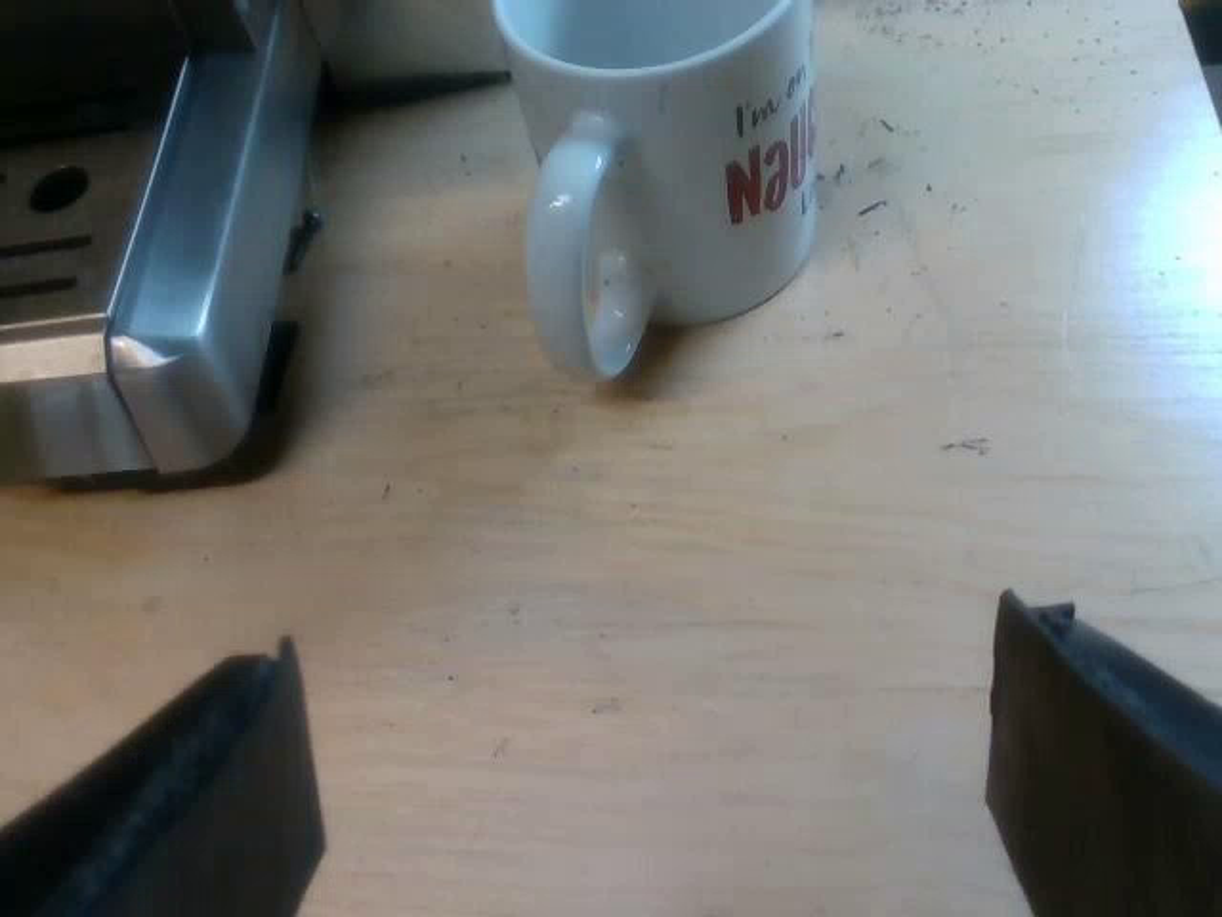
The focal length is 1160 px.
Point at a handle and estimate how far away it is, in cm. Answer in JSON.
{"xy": [592, 304], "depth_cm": 30.3}
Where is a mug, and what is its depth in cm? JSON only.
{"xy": [669, 109], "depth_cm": 28.4}
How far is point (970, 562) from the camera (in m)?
0.30
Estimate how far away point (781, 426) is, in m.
0.33
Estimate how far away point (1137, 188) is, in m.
0.35
